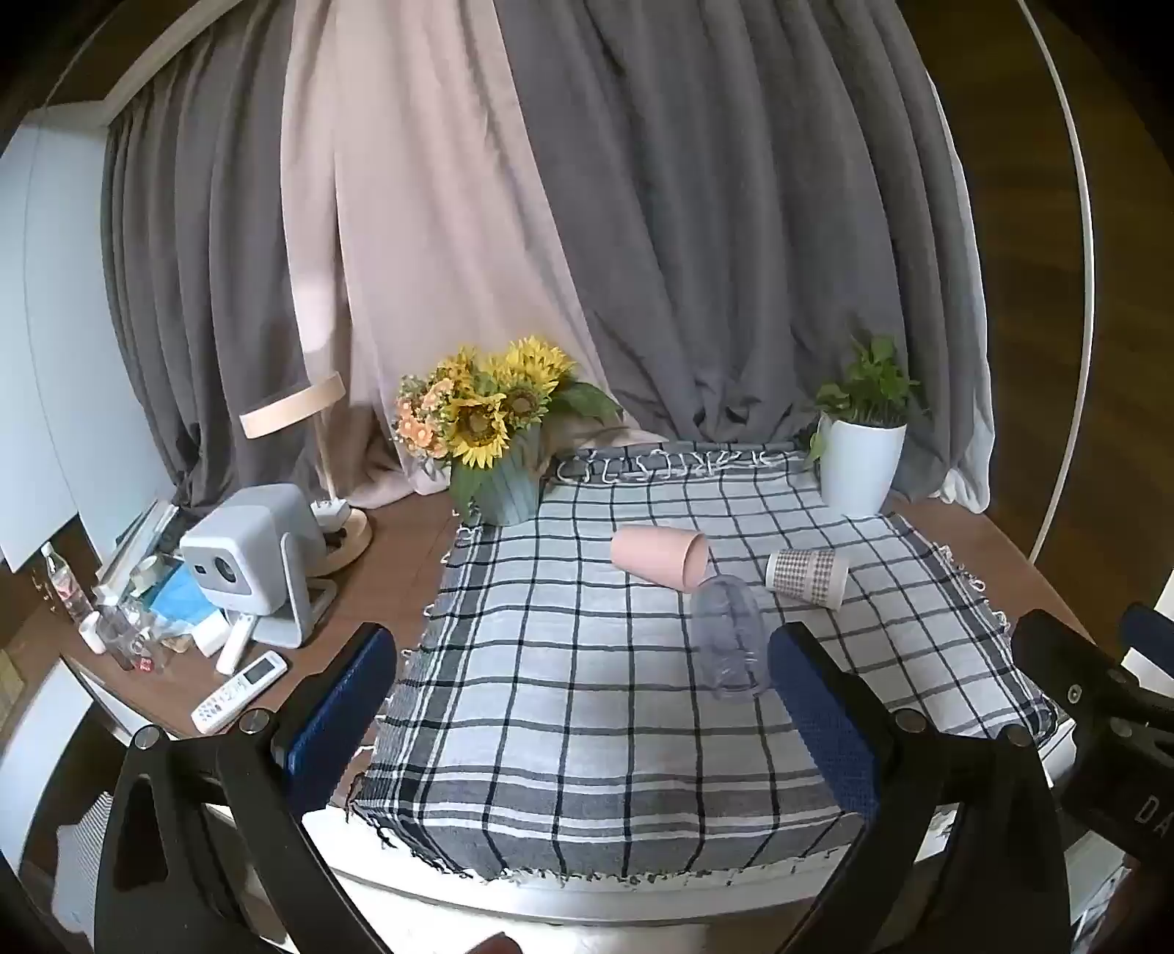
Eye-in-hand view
Operator: In the camera's frame, with x right, y up, z backward, what is the (x, y, z) position of the projector in cm?
Robot: (-38.5, -6.9, -41.7)
Operator: where is the white potted plant relative to the camera? answer as x, y, z in cm, using x right, y up, z backward.
Robot: (39.7, 7.2, -54.7)
Operator: Identify the sunflower vase and give its position relative to the camera as x, y, z in cm, using the axes x right, y up, z backward.
Robot: (-10.1, 7.2, -54.6)
Operator: Relative to the camera, where is the lamp? Axes are x right, y up, z backward; units are cm.
Robot: (-48.1, 8.1, -73.9)
